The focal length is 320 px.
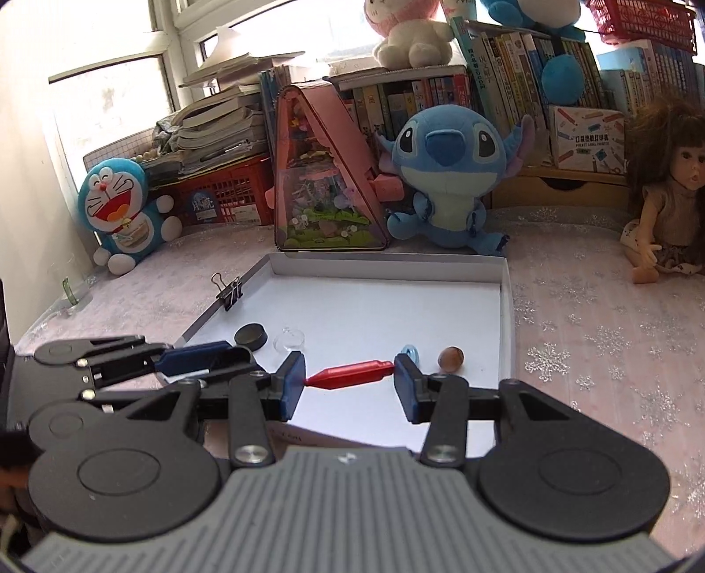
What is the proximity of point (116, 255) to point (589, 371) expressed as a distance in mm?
792

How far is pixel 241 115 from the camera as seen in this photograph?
19.55 inches

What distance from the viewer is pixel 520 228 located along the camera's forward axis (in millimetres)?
419

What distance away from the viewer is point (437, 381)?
0.10 metres

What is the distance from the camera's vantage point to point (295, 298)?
15.01 inches

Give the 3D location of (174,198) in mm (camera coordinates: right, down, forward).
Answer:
(-391, -184, 648)

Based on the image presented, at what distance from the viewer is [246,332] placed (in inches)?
12.79

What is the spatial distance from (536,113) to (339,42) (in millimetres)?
436

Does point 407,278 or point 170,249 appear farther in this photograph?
point 170,249

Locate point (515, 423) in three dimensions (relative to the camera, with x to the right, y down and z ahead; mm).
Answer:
(38, 33, 63)

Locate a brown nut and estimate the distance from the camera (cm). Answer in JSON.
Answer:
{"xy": [450, 356], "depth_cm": 24.6}

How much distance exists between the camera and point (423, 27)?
419mm

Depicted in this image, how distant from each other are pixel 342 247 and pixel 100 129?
686mm

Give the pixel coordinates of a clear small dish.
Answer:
(290,340)

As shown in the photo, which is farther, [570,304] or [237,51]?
[237,51]

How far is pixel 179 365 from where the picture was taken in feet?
0.63

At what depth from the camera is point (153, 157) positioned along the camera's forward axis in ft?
2.00

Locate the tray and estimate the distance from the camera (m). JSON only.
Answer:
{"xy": [388, 269], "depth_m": 0.373}

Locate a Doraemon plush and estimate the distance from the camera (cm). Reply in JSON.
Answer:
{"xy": [124, 207], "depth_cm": 55.2}

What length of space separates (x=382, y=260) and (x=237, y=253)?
27.5cm

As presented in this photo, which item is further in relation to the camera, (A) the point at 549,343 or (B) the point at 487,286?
(B) the point at 487,286
